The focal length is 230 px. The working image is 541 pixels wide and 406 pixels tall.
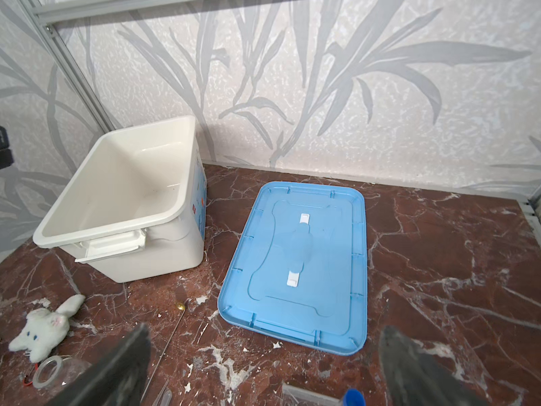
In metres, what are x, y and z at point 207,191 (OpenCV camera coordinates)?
(-0.176, -0.030, 0.625)

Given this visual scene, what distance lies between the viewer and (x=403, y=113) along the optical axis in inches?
19.65

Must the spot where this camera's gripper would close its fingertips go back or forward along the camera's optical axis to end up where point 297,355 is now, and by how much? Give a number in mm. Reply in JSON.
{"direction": "forward", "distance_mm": 254}

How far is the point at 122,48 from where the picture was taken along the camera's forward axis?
0.590 metres

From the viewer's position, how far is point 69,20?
0.581 metres

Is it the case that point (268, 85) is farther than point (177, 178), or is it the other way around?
point (177, 178)

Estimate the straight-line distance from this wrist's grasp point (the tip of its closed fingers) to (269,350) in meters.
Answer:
0.310

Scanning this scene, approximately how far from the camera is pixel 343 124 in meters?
0.552

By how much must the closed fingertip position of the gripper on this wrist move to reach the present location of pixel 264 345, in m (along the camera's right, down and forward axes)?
(-0.006, 0.161, 0.268)

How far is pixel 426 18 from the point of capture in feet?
1.299

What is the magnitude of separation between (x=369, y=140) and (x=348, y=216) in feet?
0.613

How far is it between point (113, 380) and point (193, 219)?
0.367m

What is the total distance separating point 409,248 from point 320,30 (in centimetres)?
42.9

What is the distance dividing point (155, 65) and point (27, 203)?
0.514 m

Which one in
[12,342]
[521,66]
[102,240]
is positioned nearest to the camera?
[102,240]

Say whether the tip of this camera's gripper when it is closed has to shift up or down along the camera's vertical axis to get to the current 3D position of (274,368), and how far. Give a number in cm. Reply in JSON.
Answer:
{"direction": "down", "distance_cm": 18.0}

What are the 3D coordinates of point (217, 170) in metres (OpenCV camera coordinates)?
(-0.162, -0.093, 0.689)

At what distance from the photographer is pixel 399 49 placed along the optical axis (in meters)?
0.434

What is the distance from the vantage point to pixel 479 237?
449 millimetres

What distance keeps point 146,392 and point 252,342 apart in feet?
0.557

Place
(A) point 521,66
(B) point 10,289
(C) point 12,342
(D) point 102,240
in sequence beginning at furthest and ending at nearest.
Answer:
(B) point 10,289 > (A) point 521,66 > (C) point 12,342 > (D) point 102,240

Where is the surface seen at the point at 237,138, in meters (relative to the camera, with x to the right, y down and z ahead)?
(-0.100, -0.176, 0.671)

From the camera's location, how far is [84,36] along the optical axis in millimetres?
599

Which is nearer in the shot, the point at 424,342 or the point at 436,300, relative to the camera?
the point at 424,342

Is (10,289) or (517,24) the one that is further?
(10,289)

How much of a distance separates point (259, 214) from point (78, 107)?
2.255ft

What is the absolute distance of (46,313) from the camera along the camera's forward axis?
1.281ft
